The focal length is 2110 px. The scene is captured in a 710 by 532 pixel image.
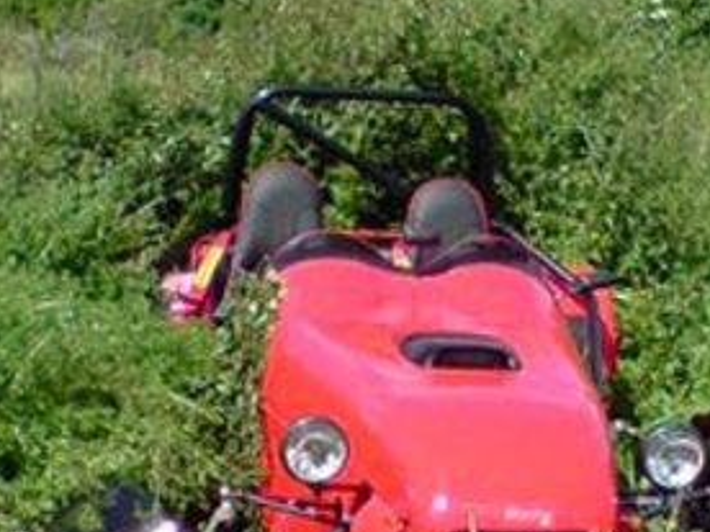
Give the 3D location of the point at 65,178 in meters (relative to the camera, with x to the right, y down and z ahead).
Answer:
(-1.30, -0.39, 9.52)

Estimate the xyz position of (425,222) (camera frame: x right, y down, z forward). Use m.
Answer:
(0.24, -0.15, 7.08)

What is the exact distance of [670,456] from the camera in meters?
5.85

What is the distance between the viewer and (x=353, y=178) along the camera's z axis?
9.67 metres

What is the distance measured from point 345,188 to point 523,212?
82cm

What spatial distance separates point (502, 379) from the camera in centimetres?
573

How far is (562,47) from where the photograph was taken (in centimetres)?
1086

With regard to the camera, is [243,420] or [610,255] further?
[610,255]

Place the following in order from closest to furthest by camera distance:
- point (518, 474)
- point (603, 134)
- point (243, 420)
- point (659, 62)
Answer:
point (518, 474) < point (243, 420) < point (603, 134) < point (659, 62)

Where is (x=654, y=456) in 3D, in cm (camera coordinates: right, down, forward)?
(83, 53, 584)

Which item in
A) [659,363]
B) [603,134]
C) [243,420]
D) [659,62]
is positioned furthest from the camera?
[659,62]

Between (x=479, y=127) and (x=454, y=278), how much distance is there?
4.73 ft

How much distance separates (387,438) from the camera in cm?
546

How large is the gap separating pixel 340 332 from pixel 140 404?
2.85ft

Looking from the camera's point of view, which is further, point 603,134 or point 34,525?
point 603,134

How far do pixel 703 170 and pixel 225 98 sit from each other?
227 cm

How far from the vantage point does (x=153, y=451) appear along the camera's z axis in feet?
20.6

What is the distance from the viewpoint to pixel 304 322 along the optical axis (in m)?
6.19

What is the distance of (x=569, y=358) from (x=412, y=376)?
0.59 m

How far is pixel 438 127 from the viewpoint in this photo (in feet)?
32.8

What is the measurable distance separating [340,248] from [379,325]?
1.85 feet

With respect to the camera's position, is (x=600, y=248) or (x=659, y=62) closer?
(x=600, y=248)

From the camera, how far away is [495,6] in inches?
428
